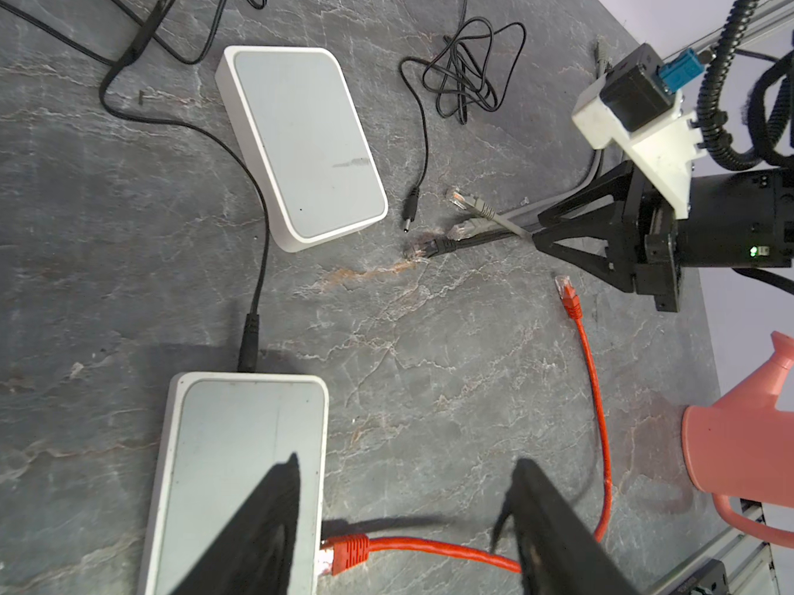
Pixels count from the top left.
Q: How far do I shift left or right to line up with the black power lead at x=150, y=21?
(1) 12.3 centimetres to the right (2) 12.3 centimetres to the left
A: 2
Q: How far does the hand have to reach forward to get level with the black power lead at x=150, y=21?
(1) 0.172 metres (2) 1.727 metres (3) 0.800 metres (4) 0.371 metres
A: 1
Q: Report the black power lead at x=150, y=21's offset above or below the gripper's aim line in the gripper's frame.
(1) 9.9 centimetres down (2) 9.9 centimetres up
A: 2
